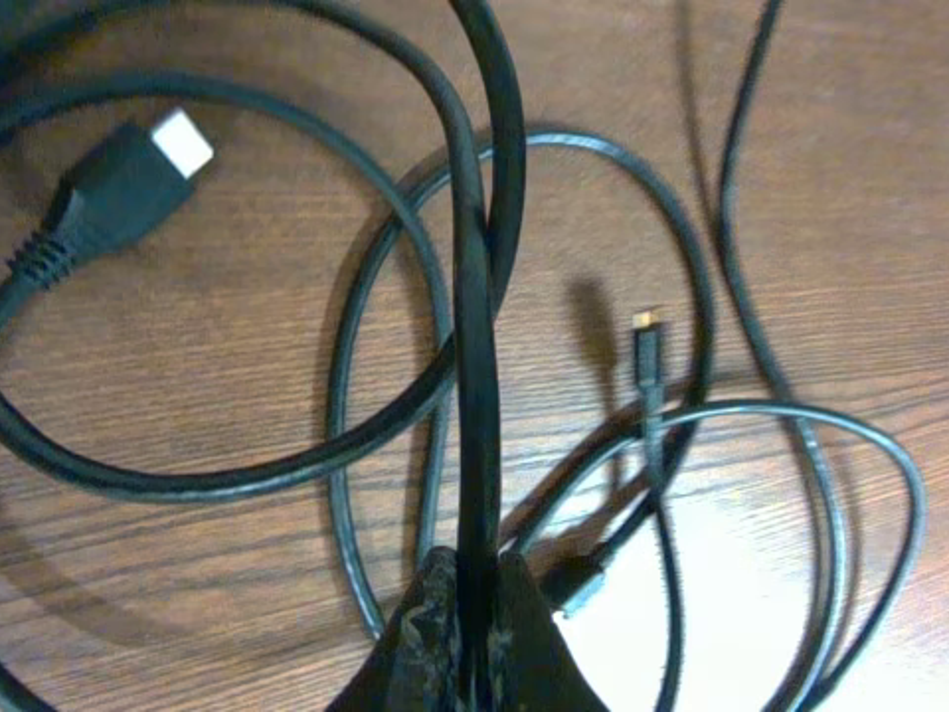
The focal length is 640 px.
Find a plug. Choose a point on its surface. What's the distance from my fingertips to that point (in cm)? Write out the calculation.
Where the fingertips would meet: at (480, 584), depth ≈ 9.5 cm
Plug: at (123, 188), depth ≈ 14.7 cm
Ahead = object depth − fingertip depth = 14.7 − 9.5 = 5.2 cm
Right of the fingertips ≈ -8.3 cm
Down from the fingertips ≈ -7.3 cm
Total distance = √(ahead² + right² + down²) = √(5.2² + (-8.3)² + (-7.3)²) = 12.2 cm
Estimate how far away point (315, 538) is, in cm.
18.2
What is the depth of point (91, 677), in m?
0.16
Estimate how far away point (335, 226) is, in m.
0.18
